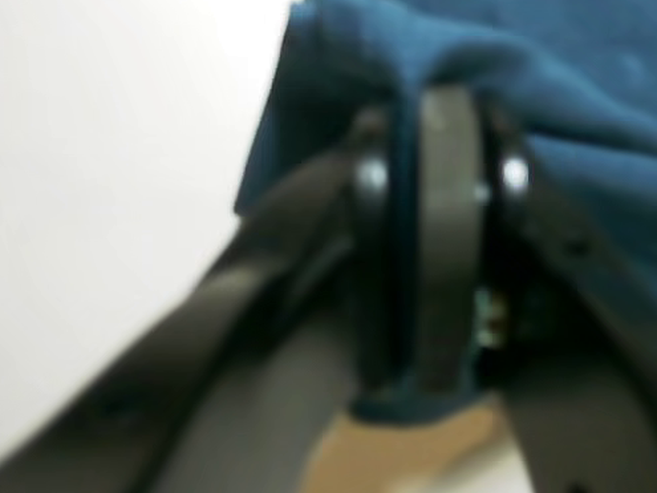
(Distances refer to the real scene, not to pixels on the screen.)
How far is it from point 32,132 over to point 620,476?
0.172 m
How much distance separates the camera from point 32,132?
0.196 m
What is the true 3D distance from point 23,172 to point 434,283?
0.136 m
